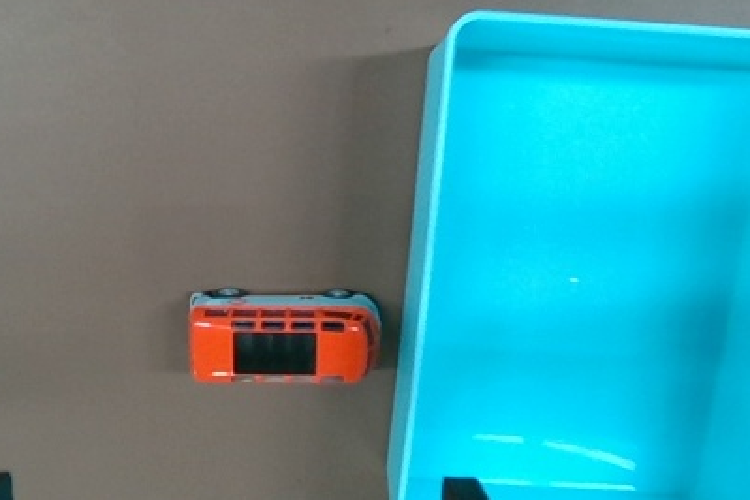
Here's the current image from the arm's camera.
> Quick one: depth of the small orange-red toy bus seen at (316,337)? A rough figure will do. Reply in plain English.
From where the picture was taken, the small orange-red toy bus seen at (316,337) is about 44 centimeters away.
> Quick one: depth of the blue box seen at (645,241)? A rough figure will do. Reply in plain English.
From where the picture was taken, the blue box seen at (645,241) is about 48 centimeters away.
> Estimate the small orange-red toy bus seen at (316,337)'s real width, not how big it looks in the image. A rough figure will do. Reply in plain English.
For the small orange-red toy bus seen at (316,337), the width is 5 centimeters.
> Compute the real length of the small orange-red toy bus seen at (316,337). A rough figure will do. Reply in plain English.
The span of the small orange-red toy bus seen at (316,337) along its longest direction is 12 centimeters.
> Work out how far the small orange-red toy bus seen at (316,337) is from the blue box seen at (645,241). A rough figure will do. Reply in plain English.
The distance of the small orange-red toy bus seen at (316,337) from the blue box seen at (645,241) is about 23 centimeters.
